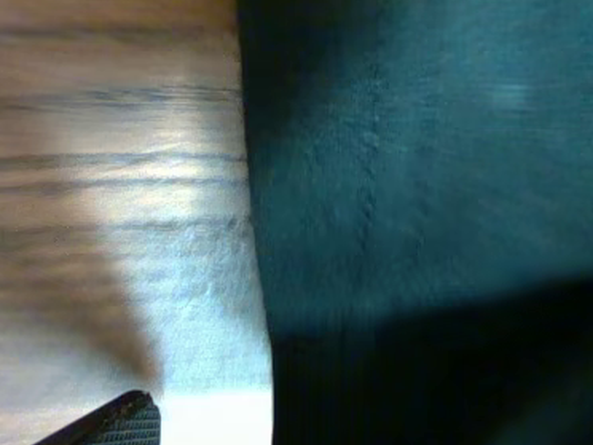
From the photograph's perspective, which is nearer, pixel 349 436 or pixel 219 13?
pixel 219 13

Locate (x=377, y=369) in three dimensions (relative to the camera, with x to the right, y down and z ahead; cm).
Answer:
(1.7, 3.1, 10.7)

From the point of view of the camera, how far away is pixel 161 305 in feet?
0.318

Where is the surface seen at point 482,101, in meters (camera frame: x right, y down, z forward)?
(0.029, -0.019, 0.078)

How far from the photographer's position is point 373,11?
0.071 m

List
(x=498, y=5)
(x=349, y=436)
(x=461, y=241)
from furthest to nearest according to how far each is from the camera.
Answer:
(x=349, y=436) > (x=461, y=241) > (x=498, y=5)

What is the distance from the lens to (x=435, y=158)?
0.274ft

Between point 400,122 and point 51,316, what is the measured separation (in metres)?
0.068

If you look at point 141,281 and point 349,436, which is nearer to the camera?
point 141,281

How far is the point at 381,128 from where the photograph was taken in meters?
0.080

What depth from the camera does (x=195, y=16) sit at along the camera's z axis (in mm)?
71

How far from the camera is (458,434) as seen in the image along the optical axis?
4.32 inches

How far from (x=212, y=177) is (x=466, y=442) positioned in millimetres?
79

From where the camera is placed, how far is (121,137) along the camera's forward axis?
0.261ft

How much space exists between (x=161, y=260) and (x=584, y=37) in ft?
0.250

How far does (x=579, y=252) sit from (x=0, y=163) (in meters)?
0.098

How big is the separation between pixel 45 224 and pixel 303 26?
0.163 ft

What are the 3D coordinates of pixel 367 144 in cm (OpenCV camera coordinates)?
(1.1, -1.2, 8.2)

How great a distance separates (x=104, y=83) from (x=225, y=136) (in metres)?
0.017

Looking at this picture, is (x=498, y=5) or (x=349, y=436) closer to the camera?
(x=498, y=5)

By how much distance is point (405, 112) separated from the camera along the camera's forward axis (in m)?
0.079

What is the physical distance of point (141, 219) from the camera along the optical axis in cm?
8.7

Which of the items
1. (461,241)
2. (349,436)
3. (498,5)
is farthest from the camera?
(349,436)
